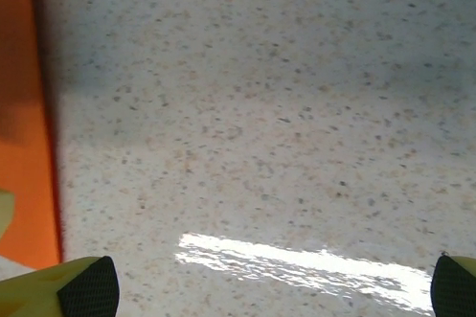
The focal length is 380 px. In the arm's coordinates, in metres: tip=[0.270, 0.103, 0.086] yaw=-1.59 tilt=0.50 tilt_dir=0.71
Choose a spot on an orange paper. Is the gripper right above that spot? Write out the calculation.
Orange paper: at (6, 151)
Where the gripper would land: (334, 197)
Error right in the picture ≈ -0.213 m
Error up in the picture ≈ 0.013 m
Picture right, in the arm's axes = (cos(yaw), sin(yaw)) = (cos(-1.59), sin(-1.59)) = (-0.019, -1.000)
Picture up, in the arm's axes = (-sin(yaw), cos(yaw)) = (1.000, -0.019)
Move = error right × picture right + error up × picture up = -0.213 × (-0.019, -1.000) + 0.013 × (1.000, -0.019) = (0.017, 0.213) m
Target = tip + move = (0.270, 0.103) + (0.017, 0.213) = (0.287, 0.316) m
Distance to move = √(0.017² + 0.213²) = 0.214 m
Lined up (within 0.02 m)? 0.214 ≥ 0.02, so no
